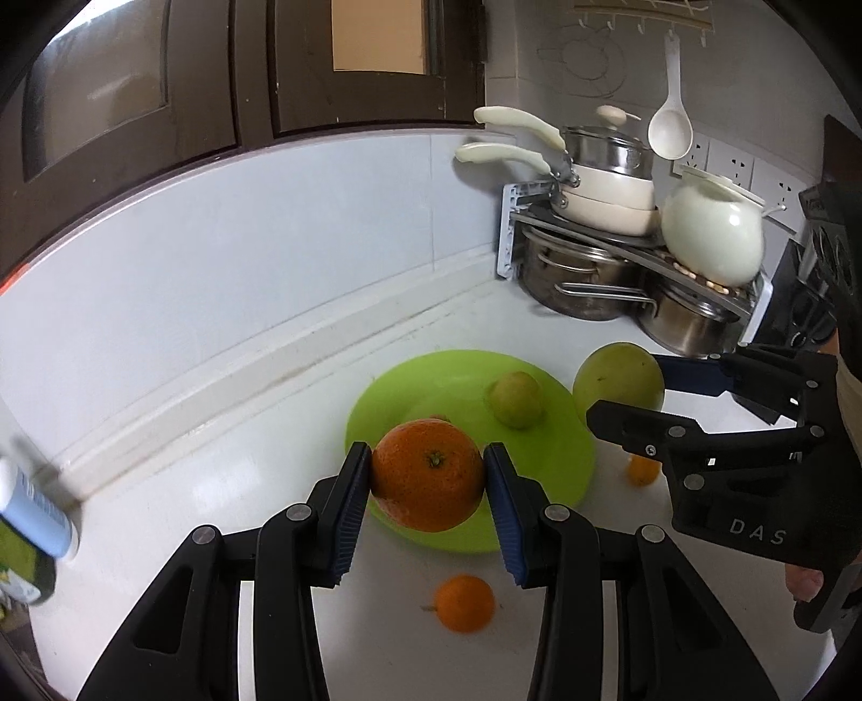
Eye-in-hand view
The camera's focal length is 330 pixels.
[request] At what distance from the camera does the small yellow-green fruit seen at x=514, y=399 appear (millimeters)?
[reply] Around 284 millimeters.
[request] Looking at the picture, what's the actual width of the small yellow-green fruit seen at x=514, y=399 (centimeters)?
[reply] Best guess: 4.9 centimeters.
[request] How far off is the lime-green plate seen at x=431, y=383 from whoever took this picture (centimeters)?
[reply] Looks like 34.7 centimeters.
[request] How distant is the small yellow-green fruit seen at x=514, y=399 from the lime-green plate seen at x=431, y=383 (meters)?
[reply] About 0.096 meters.
